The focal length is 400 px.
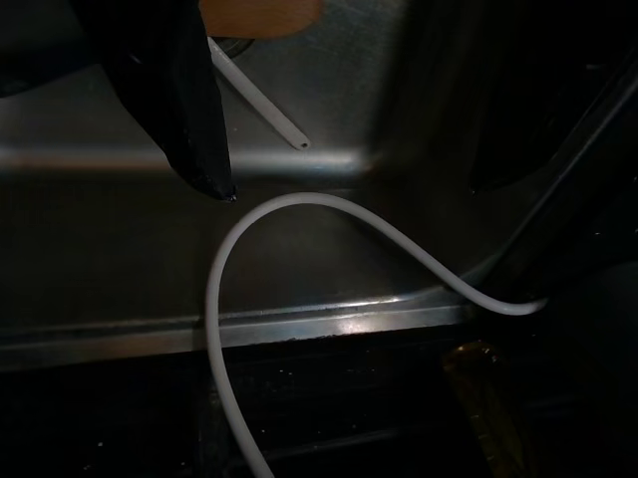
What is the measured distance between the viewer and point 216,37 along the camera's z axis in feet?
1.14

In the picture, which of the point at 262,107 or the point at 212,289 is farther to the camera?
the point at 262,107

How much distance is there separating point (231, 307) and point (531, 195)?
0.853 feet

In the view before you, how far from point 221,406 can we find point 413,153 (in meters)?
0.32

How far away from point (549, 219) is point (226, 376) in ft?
0.91

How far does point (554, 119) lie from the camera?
0.07 meters

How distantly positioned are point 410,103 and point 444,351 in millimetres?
261

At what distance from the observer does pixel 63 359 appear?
0.29 metres

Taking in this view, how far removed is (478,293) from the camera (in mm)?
353

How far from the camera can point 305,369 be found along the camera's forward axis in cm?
36.1

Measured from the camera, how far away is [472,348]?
0.40 m

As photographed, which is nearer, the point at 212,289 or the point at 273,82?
the point at 212,289

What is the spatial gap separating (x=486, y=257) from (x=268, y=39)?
27.6cm

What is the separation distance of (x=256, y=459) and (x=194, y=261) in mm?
167

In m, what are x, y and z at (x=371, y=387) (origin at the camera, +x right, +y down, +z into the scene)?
(0.056, 0.145, 0.396)

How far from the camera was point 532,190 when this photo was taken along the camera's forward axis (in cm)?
31.5

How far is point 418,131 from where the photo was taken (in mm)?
425

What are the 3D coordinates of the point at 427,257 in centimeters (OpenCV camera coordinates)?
(10.2, 1.3, 36.0)

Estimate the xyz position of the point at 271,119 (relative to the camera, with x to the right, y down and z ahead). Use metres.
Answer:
(-0.044, -0.125, 0.397)

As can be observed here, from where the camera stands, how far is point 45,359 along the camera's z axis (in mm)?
284
